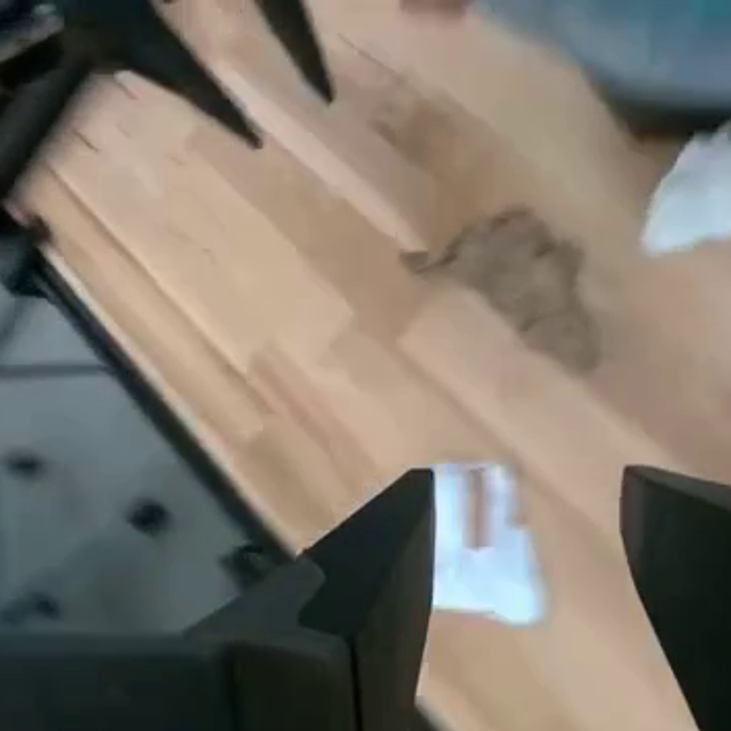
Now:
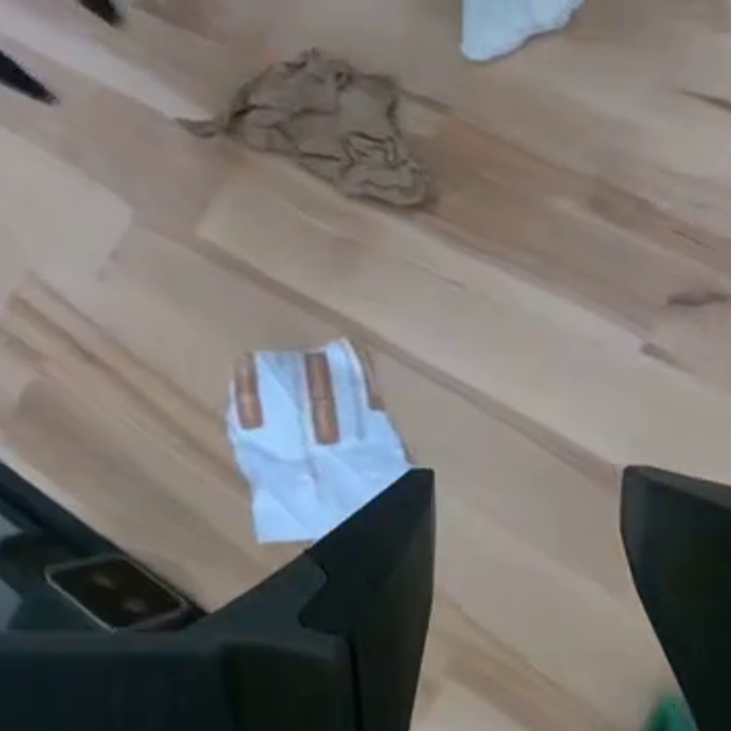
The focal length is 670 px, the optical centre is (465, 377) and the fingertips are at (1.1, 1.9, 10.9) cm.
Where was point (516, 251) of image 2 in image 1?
[655, 426]
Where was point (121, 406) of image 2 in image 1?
[325, 467]
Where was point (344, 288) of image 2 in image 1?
[509, 422]
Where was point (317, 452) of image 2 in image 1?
[466, 551]
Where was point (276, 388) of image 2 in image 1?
[445, 491]
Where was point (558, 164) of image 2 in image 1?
[703, 361]
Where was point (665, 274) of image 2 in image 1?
out of view
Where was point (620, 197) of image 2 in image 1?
out of view
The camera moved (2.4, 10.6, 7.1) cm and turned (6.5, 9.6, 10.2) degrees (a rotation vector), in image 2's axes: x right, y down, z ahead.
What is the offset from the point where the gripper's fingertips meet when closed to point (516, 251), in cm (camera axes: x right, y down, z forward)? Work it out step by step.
Match in image 1: (655, 426)
Lens distortion: small
With the camera's turn undone = (655, 426) rotated by (-6.5, -9.6, -10.2) degrees = (552, 476)
Parallax in y = 476 - 251 = 225 px
Pixels from centre = 476 - 377 = 99 px
Depth = (focal length * move down - pixels from centre * move ahead) / parallax = (670 * 10.6 - 99 * 7.1) / 225 = (7102 - 702.9) / 225 = 6399.1 / 225 = 28.4 cm
Right of the camera = (x - centre x) * depth / focal length = (516 - 465) * 28.4 / 670 = 2.2 cm
Down from the camera = (y - centre y) * depth / focal length = (251 - 377) * 28.4 / 670 = -5.3 cm
Offset = (right, down, depth) - fingertips = (2.2, -5.3, 28.4) - (1.1, 1.9, 10.9) = (1.1, -7.2, 17.5) cm
Would the fingertips close on that exact spot? no
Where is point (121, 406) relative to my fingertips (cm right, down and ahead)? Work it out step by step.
Match in image 1: (325, 467)
Lens distortion: small
With the camera's turn undone = (325, 467) rotated by (-6.5, -9.6, -10.2) degrees = (225, 588)
Parallax in y = 588 - 406 = 182 px
Pixels from centre = 588 - 377 = 211 px
Depth = (focal length * move down - pixels from centre * move ahead) / parallax = (670 * 10.6 - 211 * 7.1) / 182 = (7102 - 1498.1) / 182 = 5603.9 / 182 = 30.8 cm
Right of the camera = (x - centre x) * depth / focal length = (121 - 465) * 30.8 / 670 = -15.8 cm
Down from the camera = (y - centre y) * depth / focal length = (406 - 377) * 30.8 / 670 = 1.3 cm
Offset = (right, down, depth) - fingertips = (-15.8, 1.3, 30.8) - (1.1, 1.9, 10.9) = (-16.9, -0.6, 19.9) cm
Would the fingertips close on that exact spot? no
